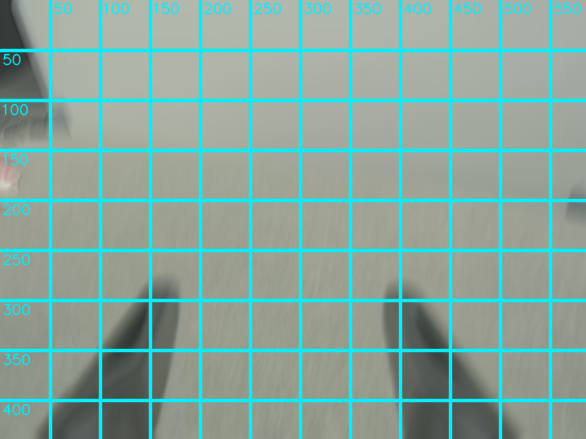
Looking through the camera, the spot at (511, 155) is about 62.3 centimeters away.
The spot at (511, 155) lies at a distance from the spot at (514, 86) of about 8.1 centimeters.
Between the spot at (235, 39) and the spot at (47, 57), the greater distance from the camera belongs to the spot at (47, 57).
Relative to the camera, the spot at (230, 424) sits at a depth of 21.1 centimeters.
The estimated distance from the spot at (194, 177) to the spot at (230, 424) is 26.6 centimeters.
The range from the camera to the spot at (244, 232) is 34.5 centimeters.
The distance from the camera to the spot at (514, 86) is 58.5 centimeters.
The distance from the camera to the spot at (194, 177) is 44.1 centimeters.
